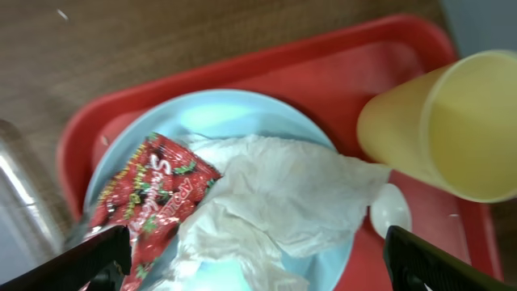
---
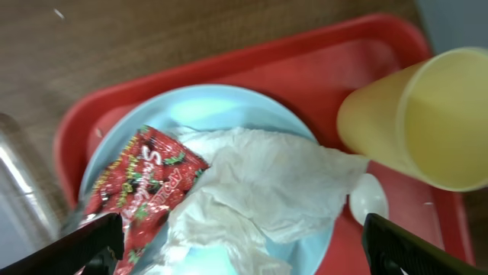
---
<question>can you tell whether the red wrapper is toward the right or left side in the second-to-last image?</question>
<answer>left</answer>
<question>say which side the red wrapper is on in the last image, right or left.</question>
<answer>left</answer>
